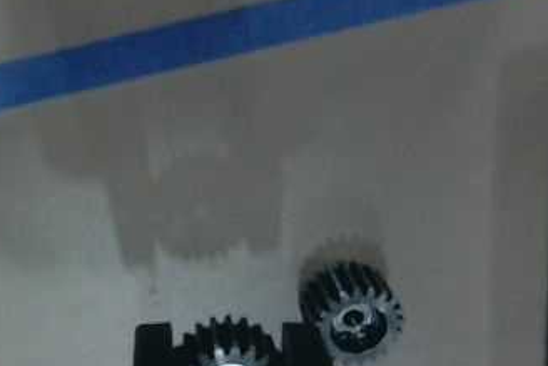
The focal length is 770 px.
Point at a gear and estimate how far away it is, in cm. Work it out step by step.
Pixel: (346, 299)
Edge pixels: (322, 272), (384, 349)
Size in the image = sqrt((384 - 322)^2 + (349 - 272)^2) = 99 px
Physical size ≈ 2.2 cm
Depth = focal length * physical size / size in the image = 770 * 2.2 / 99 = 17.1 cm
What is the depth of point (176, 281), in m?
0.178
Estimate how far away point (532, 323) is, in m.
0.191
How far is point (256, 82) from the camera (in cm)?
16.4
